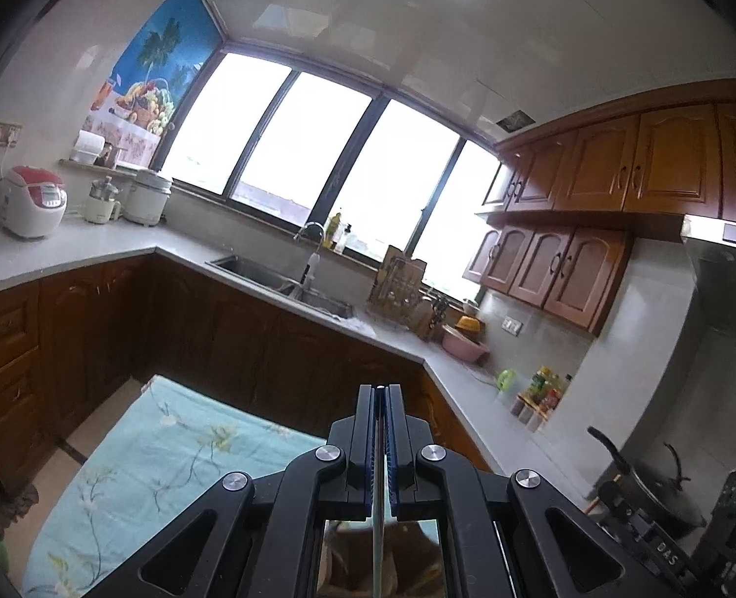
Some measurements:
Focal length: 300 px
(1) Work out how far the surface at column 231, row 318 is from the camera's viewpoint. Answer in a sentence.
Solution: Looking through the camera, the surface at column 231, row 318 is about 1.17 m away.
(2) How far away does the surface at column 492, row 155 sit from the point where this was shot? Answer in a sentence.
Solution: From the lens, the surface at column 492, row 155 is about 1.73 m away.
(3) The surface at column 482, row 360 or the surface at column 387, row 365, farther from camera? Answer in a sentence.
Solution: In terms of distance to the camera, between the surface at column 482, row 360 and the surface at column 387, row 365 the larger belongs to the surface at column 482, row 360.
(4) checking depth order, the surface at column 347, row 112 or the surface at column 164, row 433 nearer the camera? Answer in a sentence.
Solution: Of the surface at column 164, row 433 and the surface at column 347, row 112, the one nearer the lens is the surface at column 164, row 433.
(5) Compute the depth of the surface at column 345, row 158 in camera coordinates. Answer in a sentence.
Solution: Measured from the camera, the surface at column 345, row 158 is 1.71 m away.
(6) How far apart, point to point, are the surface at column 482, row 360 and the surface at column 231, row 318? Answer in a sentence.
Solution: A straight line from the surface at column 482, row 360 to the surface at column 231, row 318 would be 1.30 m long.
